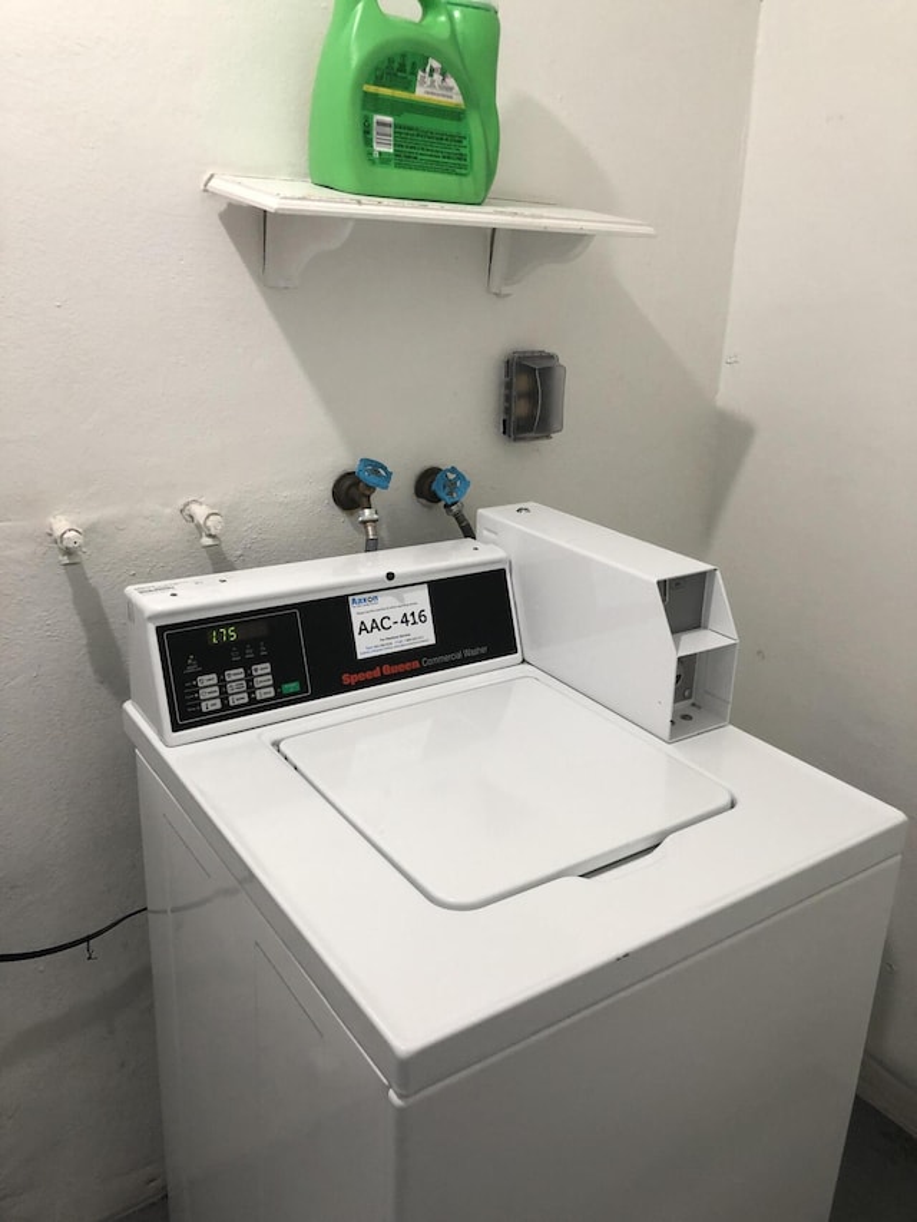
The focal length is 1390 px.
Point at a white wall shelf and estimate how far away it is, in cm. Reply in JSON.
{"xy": [337, 217], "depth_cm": 161.8}
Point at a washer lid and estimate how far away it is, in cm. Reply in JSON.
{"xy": [497, 788], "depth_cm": 155.3}
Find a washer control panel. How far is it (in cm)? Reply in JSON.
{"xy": [331, 646], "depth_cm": 173.4}
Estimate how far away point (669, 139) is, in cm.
208.5
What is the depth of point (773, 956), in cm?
147.1
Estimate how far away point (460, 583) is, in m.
1.838
